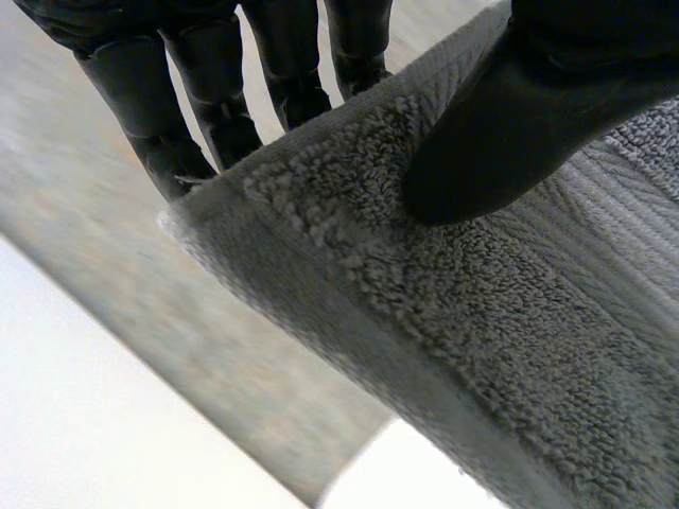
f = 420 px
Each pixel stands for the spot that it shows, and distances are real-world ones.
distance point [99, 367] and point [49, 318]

about 0.102 metres

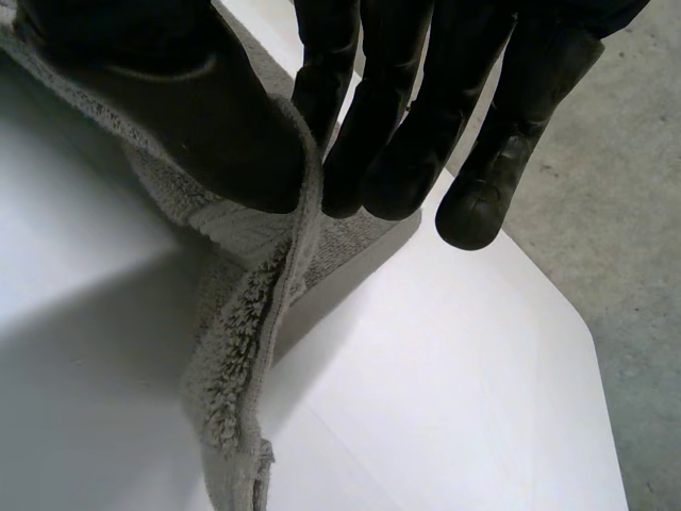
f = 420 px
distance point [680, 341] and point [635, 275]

about 0.122 metres

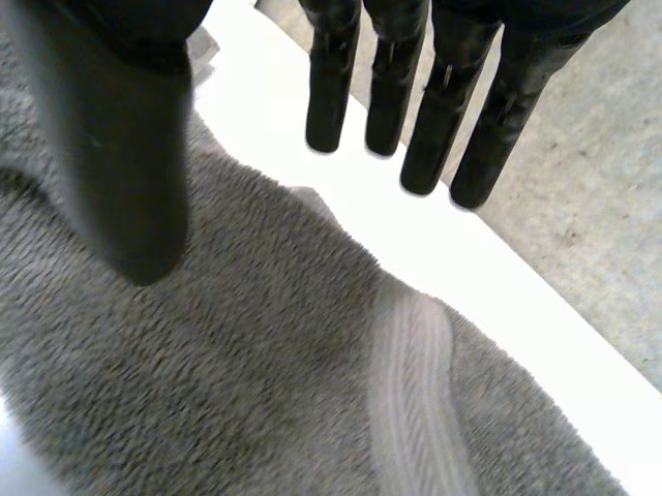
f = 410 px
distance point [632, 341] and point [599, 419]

about 0.211 metres

